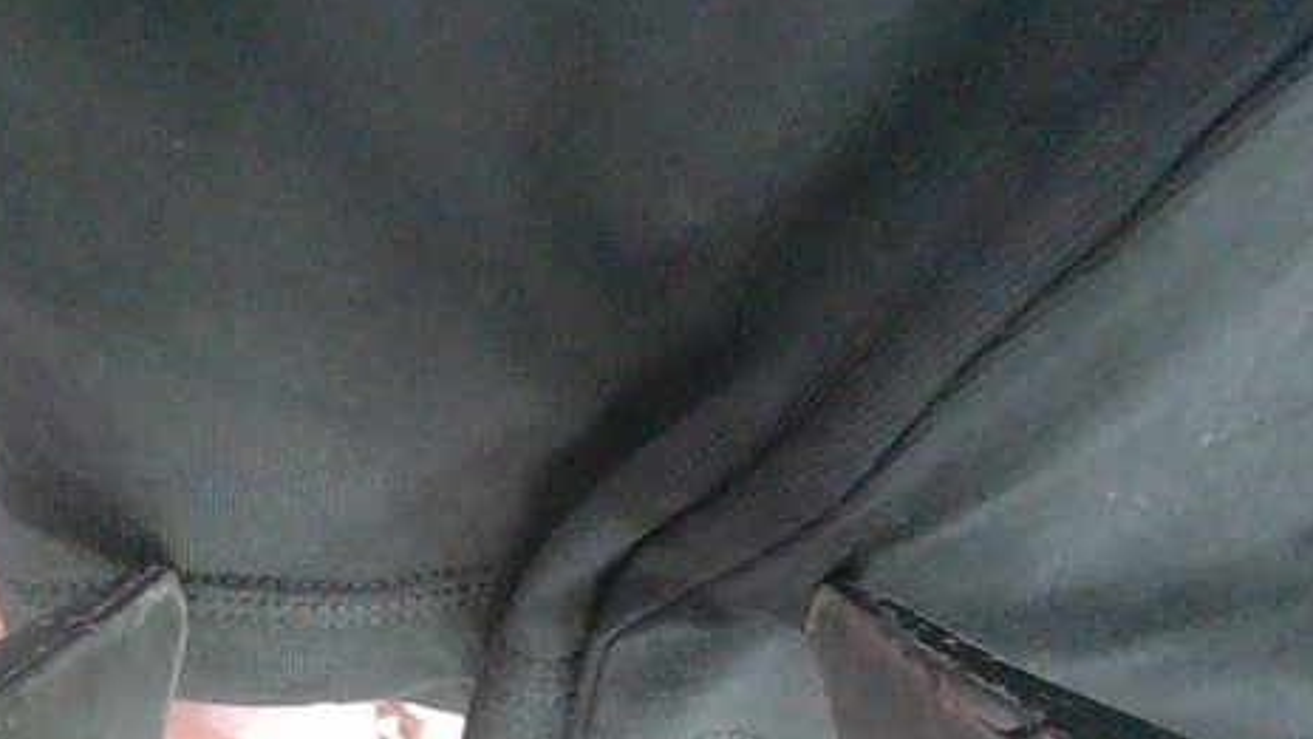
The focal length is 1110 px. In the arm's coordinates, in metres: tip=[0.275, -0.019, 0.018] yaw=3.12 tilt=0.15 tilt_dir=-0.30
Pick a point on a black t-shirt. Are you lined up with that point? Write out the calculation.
Black t-shirt: at (536, 193)
Where the gripper would land: (496, 600)
Error right in the image ≈ 0.003 m
Error up in the image ≈ 0.060 m
Image right, in the arm's axes = (cos(yaw), sin(yaw)) = (cos(3.12), sin(3.12)) = (-1.000, 0.022)
Image up, in the arm's axes = (-sin(yaw), cos(yaw)) = (-0.022, -1.000)
Move = error right × image right + error up × image up = 0.003 × (-1.000, 0.022) + 0.060 × (-0.022, -1.000) = (-0.004, -0.060) m
Goal = tip + move = (0.275, -0.019) + (-0.004, -0.060) = (0.271, -0.079) m
Distance to move = √((-0.004)² + (-0.060)²) = 0.060 m
Lined up (within 0.02 m)? 0.060 ≥ 0.02, so no
